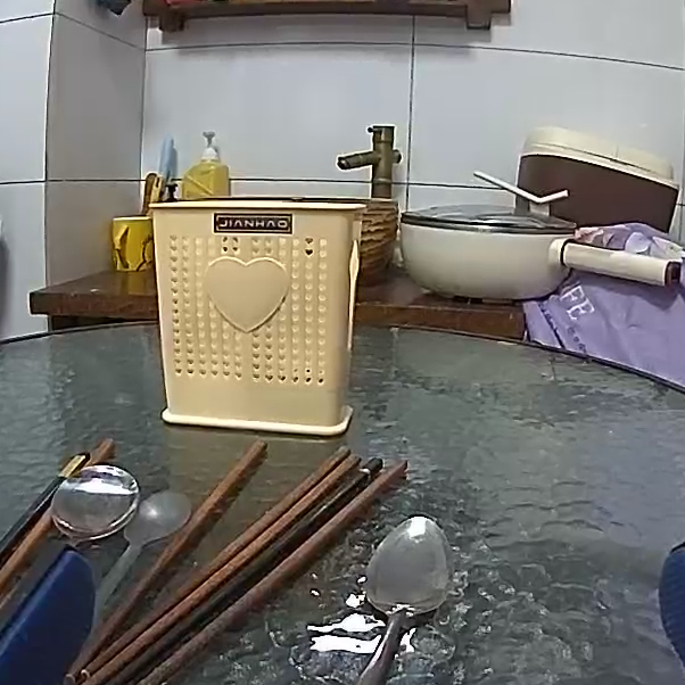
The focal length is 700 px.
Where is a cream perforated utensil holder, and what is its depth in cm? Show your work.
Position in the image: (256, 277)
Edges: (246, 428), (257, 199)
Size in the image = √((257 - 246)² + (428 - 199)²) = 229 px
Actual size ≈ 15.9 cm
Distance from the camera = focal length × actual size / size in the image = 700 × 15.9 / 229 = 48.6 cm
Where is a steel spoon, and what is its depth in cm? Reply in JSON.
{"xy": [407, 574], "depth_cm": 28.3}
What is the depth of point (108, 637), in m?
0.24
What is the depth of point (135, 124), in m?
1.43
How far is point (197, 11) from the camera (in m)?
1.35
